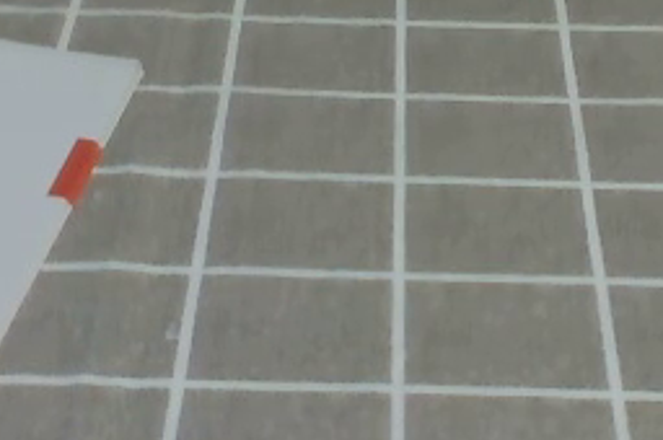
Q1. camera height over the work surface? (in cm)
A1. 23.6 cm

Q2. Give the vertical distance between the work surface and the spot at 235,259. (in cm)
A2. 0.0 cm

